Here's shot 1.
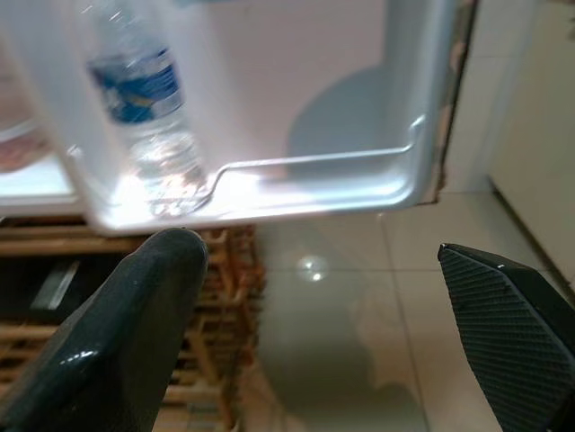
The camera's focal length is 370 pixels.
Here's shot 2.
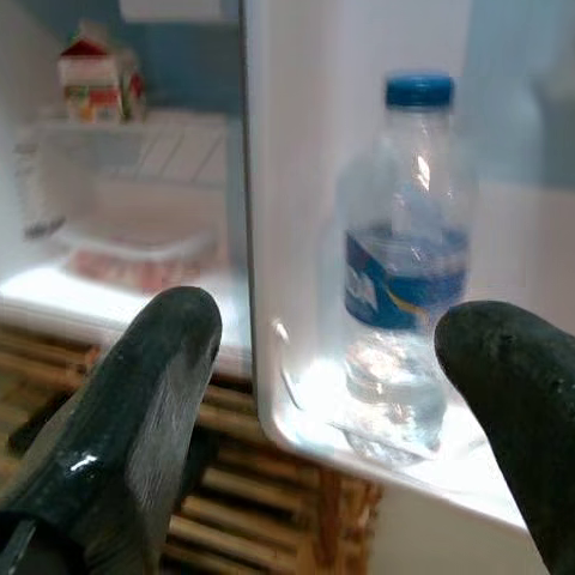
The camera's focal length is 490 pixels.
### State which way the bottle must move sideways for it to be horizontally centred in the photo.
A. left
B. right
A

